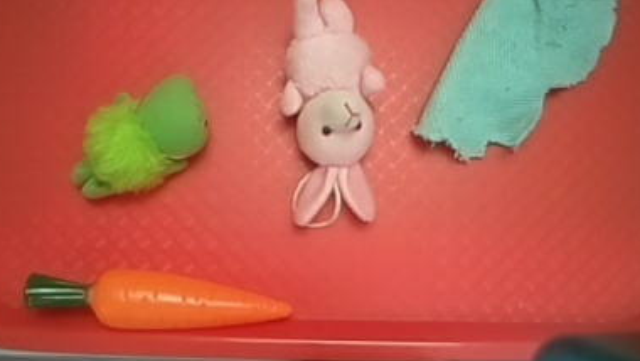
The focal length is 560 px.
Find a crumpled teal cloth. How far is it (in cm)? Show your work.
Location: (529, 31)
Opposite edges: (481, 4), (591, 70)
Apparent span = sqrt((591 - 481)^2 + (70 - 4)^2) = 128 px
True span ≈ 6.8 cm
Depth = focal length * true span / apparent span = 560 * 6.8 / 128 = 29.8 cm
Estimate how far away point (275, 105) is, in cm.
28.6
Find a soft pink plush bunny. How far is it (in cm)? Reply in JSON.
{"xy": [330, 105], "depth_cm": 25.1}
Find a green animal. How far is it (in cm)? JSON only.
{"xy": [142, 139], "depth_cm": 25.3}
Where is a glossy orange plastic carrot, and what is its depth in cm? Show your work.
Location: (176, 299)
Opposite edges: (24, 300), (273, 300)
Apparent span = 273 - 24 = 249 px
True span ≈ 11.8 cm
Depth = focal length * true span / apparent span = 560 * 11.8 / 249 = 26.5 cm
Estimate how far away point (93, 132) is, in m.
0.252
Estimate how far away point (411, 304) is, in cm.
28.3
